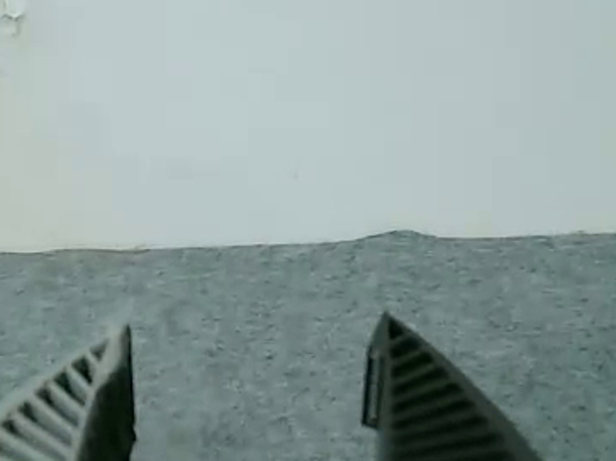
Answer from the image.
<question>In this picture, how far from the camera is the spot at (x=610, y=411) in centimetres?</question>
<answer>Around 36 cm.</answer>
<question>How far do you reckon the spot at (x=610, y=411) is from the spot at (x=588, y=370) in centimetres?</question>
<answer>Around 3 cm.</answer>
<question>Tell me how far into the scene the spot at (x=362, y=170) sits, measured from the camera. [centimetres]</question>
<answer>Around 50 cm.</answer>
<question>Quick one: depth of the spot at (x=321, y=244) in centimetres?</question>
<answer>Around 53 cm.</answer>
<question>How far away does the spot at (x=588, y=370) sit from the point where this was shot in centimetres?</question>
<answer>Around 39 cm.</answer>
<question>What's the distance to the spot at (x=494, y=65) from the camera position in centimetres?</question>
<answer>Around 45 cm.</answer>
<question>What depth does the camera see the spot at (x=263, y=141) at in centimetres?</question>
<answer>Around 50 cm.</answer>
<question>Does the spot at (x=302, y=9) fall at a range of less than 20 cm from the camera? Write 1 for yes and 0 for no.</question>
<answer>0</answer>
